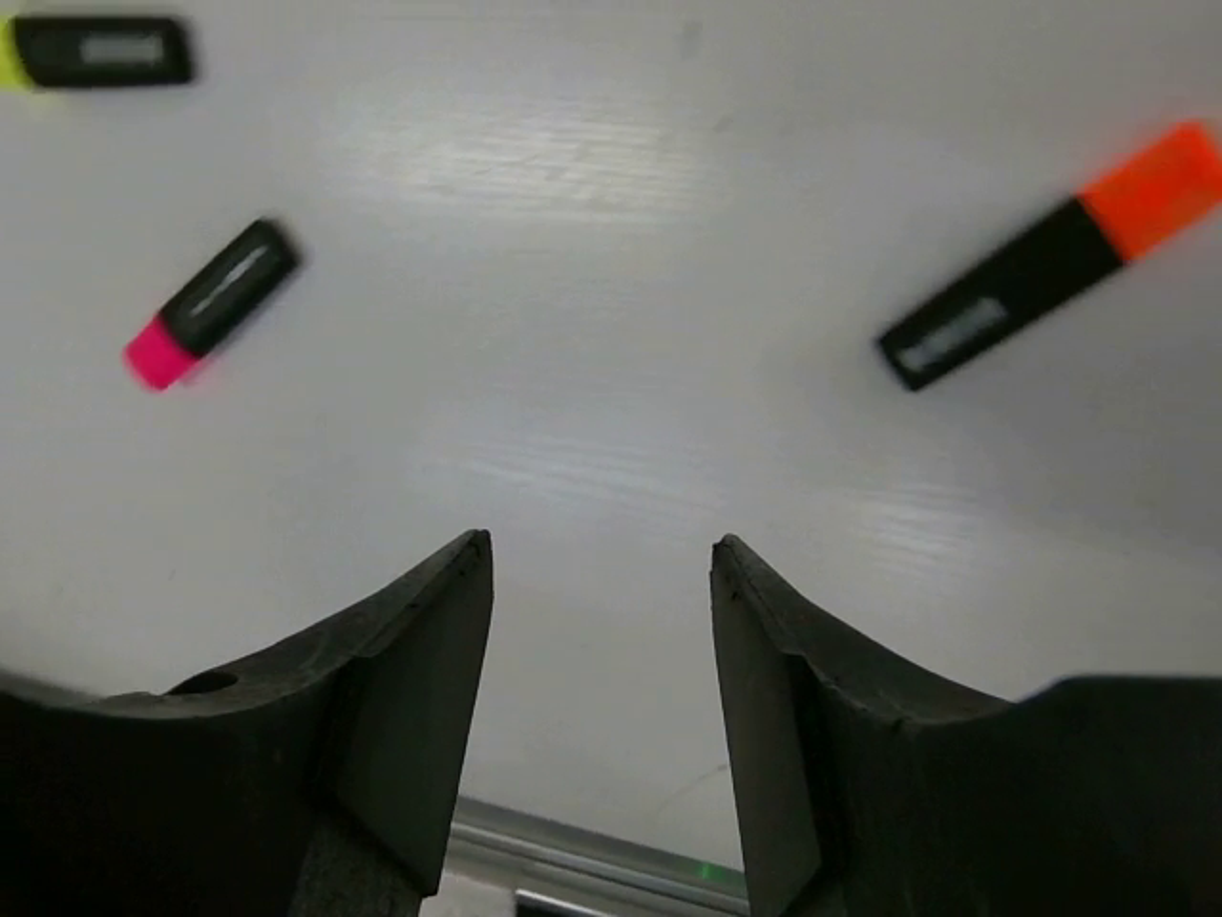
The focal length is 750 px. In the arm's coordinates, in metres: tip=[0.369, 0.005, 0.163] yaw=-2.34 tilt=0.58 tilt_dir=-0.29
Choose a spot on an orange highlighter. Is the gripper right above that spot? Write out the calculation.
Orange highlighter: at (1169, 186)
Where the gripper would land: (727, 371)
Gap right in the image ~ 0.125 m
Gap up in the image ~ 0.068 m
Image right, in the arm's axes = (cos(yaw), sin(yaw)) = (cos(-2.34), sin(-2.34)) = (-0.696, -0.718)
Image up, in the arm's axes = (-sin(yaw), cos(yaw)) = (0.718, -0.696)
Move = gap right * image right + gap up * image up = 0.125 * (-0.696, -0.718) + 0.068 * (0.718, -0.696) = (-0.038, -0.137) m
New position = tip + move = (0.369, 0.005) + (-0.038, -0.137) = (0.331, -0.132) m
Length of the move = sqrt((-0.038)**2 + (-0.137)**2) = 0.142 m
Lined up (within 0.02 m)? 0.142 >= 0.02, so no
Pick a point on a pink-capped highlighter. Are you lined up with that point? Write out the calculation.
Pink-capped highlighter: at (256, 262)
Where the gripper would land: (727, 371)
Gap right in the image ~ -0.195 m
Gap up in the image ~ 0.036 m
Image right, in the arm's axes = (cos(yaw), sin(yaw)) = (cos(-2.34), sin(-2.34)) = (-0.696, -0.718)
Image up, in the arm's axes = (-sin(yaw), cos(yaw)) = (0.718, -0.696)
Move = gap right * image right + gap up * image up = -0.195 * (-0.696, -0.718) + 0.036 * (0.718, -0.696) = (0.162, 0.115) m
New position = tip + move = (0.369, 0.005) + (0.162, 0.115) = (0.531, 0.120) m
Length of the move = sqrt(0.162**2 + 0.115**2) = 0.199 m
Lined up (within 0.02 m)? 0.199 >= 0.02, so no
